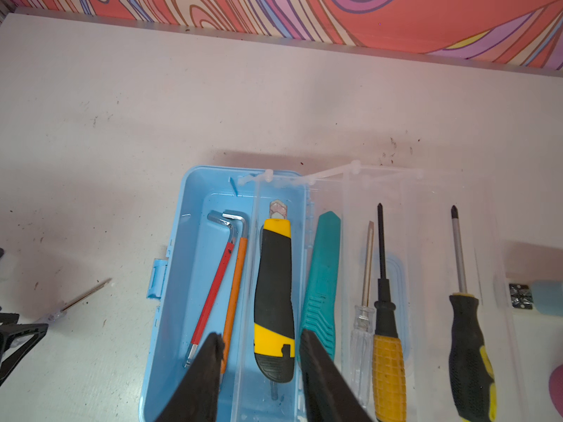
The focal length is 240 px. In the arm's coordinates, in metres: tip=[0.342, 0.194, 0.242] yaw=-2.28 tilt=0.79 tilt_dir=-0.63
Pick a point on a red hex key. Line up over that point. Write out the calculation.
Red hex key: at (213, 292)
Spot straight below the gripper: (266, 315)
Offset right in the image ≈ -0.074 m
Offset up in the image ≈ 0.021 m
Image right, in the arm's axes = (cos(yaw), sin(yaw)) = (cos(-2.28), sin(-2.28)) = (-0.651, -0.759)
Image up, in the arm's axes = (-sin(yaw), cos(yaw)) = (0.759, -0.651)
Move = offset right × image right + offset up × image up = -0.074 × (-0.651, -0.759) + 0.021 × (0.759, -0.651) = (0.064, 0.042) m
Target = tip + move = (0.342, 0.194) + (0.064, 0.042) = (0.406, 0.236) m
Length of the move = √(0.064² + 0.042²) = 0.077 m
Lined up before the move (within 0.02 m)? 0.077 ≥ 0.02, so no
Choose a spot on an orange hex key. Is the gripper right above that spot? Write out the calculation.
Orange hex key: at (234, 289)
Spot straight below the gripper: (266, 315)
Offset right in the image ≈ -0.046 m
Offset up in the image ≈ 0.025 m
Image right, in the arm's axes = (cos(yaw), sin(yaw)) = (cos(-2.28), sin(-2.28)) = (-0.651, -0.759)
Image up, in the arm's axes = (-sin(yaw), cos(yaw)) = (0.759, -0.651)
Move = offset right × image right + offset up × image up = -0.046 × (-0.651, -0.759) + 0.025 × (0.759, -0.651) = (0.049, 0.019) m
Target = tip + move = (0.342, 0.194) + (0.049, 0.019) = (0.391, 0.213) m
Length of the move = √(0.049² + 0.019²) = 0.053 m
Lined up (within 0.02 m)? 0.053 ≥ 0.02, so no
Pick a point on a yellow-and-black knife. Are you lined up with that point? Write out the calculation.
Yellow-and-black knife: at (274, 273)
Spot straight below the gripper: (266, 315)
Offset right in the image ≈ 0.008 m
Offset up in the image ≈ 0.036 m
Image right, in the arm's axes = (cos(yaw), sin(yaw)) = (cos(-2.28), sin(-2.28)) = (-0.651, -0.759)
Image up, in the arm's axes = (-sin(yaw), cos(yaw)) = (0.759, -0.651)
Move = offset right × image right + offset up × image up = 0.008 × (-0.651, -0.759) + 0.036 × (0.759, -0.651) = (0.022, -0.030) m
Target = tip + move = (0.342, 0.194) + (0.022, -0.030) = (0.364, 0.164) m
Length of the move = √(0.022² + (-0.030)²) = 0.037 m
Lined up (within 0.02 m)? 0.037 ≥ 0.02, so no
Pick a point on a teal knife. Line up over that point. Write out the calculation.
Teal knife: at (322, 269)
Spot straight below the gripper: (266, 315)
Offset right in the image ≈ 0.056 m
Offset up in the image ≈ 0.039 m
Image right, in the arm's axes = (cos(yaw), sin(yaw)) = (cos(-2.28), sin(-2.28)) = (-0.651, -0.759)
Image up, in the arm's axes = (-sin(yaw), cos(yaw)) = (0.759, -0.651)
Move = offset right × image right + offset up × image up = 0.056 × (-0.651, -0.759) + 0.039 × (0.759, -0.651) = (-0.007, -0.068) m
Target = tip + move = (0.342, 0.194) + (-0.007, -0.068) = (0.335, 0.126) m
Length of the move = √((-0.007)² + (-0.068)²) = 0.068 m
Lined up before the move (within 0.02 m)? 0.068 ≥ 0.02, so no
